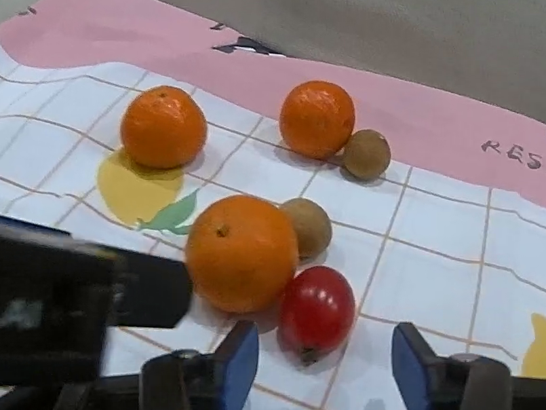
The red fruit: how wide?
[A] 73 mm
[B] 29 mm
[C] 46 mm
[B]

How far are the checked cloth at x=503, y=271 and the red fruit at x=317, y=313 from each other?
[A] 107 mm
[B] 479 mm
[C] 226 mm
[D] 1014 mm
[A]

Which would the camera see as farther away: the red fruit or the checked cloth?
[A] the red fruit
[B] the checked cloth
[B]

